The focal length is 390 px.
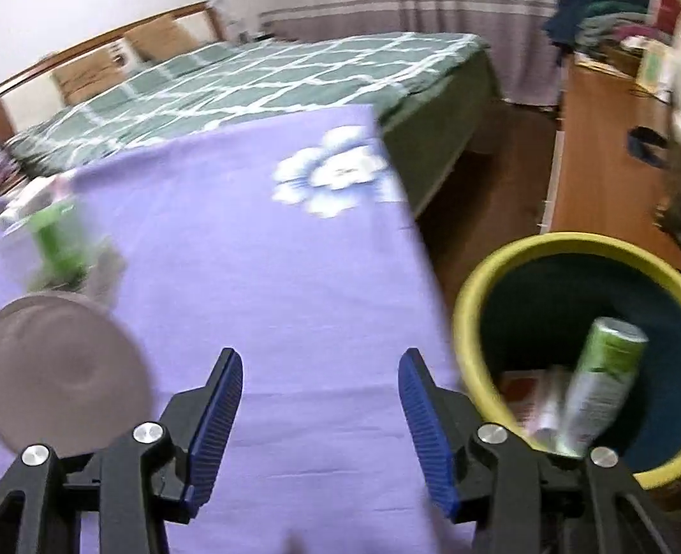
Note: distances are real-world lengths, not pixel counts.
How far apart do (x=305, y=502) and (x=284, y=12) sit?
361.2 centimetres

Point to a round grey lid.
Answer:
[62,381]

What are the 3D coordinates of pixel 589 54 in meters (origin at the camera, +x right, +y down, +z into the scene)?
(1.202, -1.027, 1.354)

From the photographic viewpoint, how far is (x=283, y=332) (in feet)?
0.70

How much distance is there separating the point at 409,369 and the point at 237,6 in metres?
3.62

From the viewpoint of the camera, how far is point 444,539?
4.64 inches

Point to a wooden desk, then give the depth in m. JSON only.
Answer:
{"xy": [604, 170], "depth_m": 0.619}

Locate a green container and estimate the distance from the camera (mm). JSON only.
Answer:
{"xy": [55, 240], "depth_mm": 209}

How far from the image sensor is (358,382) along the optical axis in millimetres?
182

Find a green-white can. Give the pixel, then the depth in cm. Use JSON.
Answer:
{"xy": [604, 381], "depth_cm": 28.4}

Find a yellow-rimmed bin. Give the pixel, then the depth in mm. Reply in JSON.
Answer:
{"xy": [470, 304], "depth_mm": 269}

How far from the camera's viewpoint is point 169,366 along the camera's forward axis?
0.21m

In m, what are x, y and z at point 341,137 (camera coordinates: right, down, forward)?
(0.002, -0.138, 0.373)

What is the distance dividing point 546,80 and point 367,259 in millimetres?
2713

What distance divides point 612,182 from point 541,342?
0.45 m

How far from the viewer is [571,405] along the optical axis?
1.025ft

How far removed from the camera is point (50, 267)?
218mm

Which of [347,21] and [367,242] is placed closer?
[367,242]

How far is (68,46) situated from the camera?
1.73 meters

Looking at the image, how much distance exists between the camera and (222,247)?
0.938ft

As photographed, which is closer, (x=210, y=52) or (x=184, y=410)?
(x=184, y=410)

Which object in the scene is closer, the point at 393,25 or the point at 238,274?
the point at 238,274
